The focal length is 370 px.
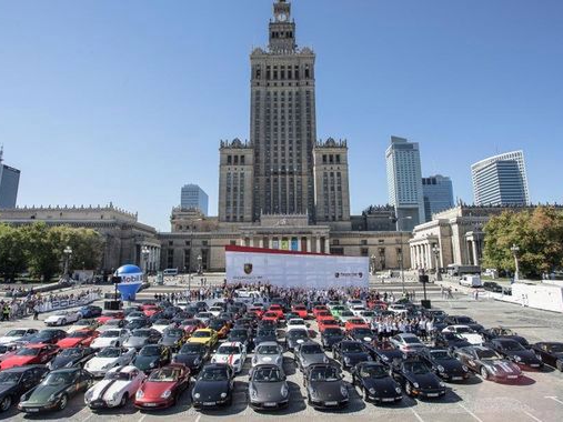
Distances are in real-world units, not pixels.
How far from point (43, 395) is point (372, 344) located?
15.1 meters

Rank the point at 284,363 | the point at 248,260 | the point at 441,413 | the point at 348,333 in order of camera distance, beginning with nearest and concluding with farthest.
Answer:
the point at 441,413 → the point at 284,363 → the point at 348,333 → the point at 248,260

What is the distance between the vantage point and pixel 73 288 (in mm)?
57301

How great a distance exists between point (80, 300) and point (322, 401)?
1608 inches

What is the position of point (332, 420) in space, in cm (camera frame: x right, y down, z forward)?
(169, 696, 1220)

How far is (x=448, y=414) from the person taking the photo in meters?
12.6

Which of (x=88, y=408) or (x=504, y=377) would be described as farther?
(x=504, y=377)

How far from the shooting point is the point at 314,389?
43.7 feet

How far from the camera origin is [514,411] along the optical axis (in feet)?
42.0

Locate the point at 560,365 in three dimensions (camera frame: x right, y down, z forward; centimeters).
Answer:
(1303, 726, 1754)

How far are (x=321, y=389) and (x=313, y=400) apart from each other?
0.52 metres

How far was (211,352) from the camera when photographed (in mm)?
20942

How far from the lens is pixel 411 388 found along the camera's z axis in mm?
14166

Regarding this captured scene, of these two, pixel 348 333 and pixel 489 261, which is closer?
pixel 348 333

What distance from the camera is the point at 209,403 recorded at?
12651 millimetres

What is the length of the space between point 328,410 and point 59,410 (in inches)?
379

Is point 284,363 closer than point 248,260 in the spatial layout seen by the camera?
Yes

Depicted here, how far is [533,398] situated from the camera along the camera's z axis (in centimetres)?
1413

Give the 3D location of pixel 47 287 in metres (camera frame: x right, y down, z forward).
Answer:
(-35.94, 11.69, 54.93)

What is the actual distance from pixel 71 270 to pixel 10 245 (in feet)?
39.2

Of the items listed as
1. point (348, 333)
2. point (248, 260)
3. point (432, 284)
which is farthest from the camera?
point (432, 284)

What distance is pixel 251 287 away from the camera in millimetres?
47021

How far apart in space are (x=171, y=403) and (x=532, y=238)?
61.8m
